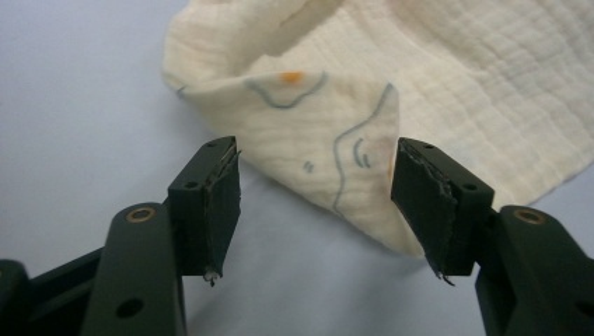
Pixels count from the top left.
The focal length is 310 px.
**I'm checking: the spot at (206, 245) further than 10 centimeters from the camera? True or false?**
false

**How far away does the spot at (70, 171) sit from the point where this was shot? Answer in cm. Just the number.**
12.4

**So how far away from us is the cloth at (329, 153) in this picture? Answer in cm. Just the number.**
10.4

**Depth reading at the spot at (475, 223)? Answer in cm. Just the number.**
7.3

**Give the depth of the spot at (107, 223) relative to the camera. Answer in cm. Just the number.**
11.7

